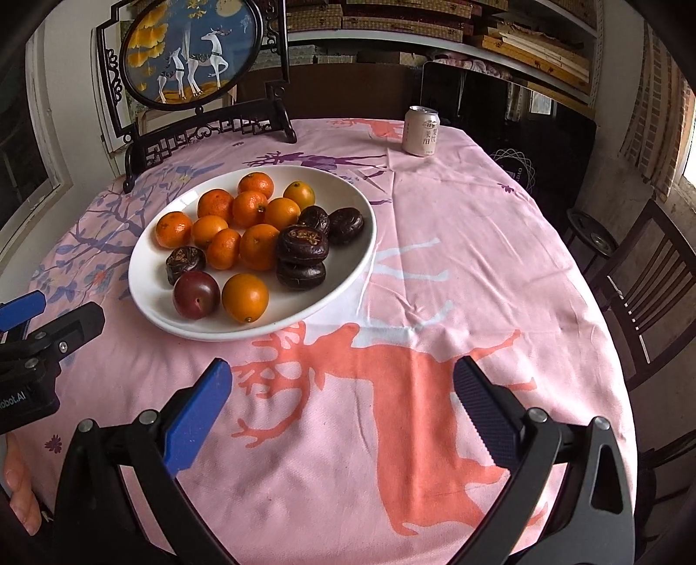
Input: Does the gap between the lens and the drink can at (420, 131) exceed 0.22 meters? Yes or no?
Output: Yes
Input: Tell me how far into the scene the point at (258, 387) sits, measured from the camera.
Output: It's about 0.174 meters away.
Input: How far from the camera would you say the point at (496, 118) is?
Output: Somewhere near 1.830 meters.
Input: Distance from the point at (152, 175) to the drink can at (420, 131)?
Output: roughly 0.545 meters
